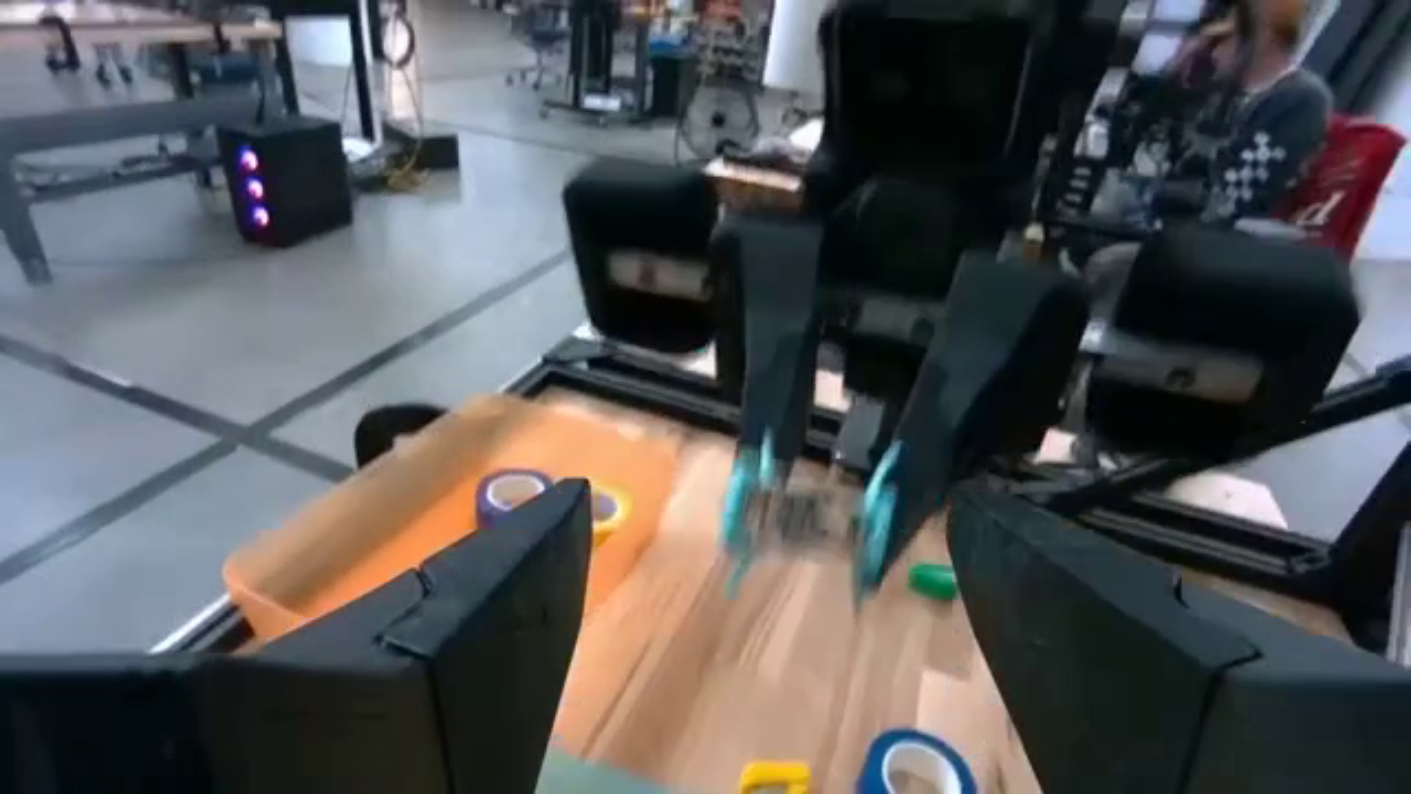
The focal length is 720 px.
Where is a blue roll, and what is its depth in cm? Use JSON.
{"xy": [909, 750], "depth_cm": 41.1}
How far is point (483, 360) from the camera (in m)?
2.479
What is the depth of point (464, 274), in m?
3.091
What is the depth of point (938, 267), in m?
0.188
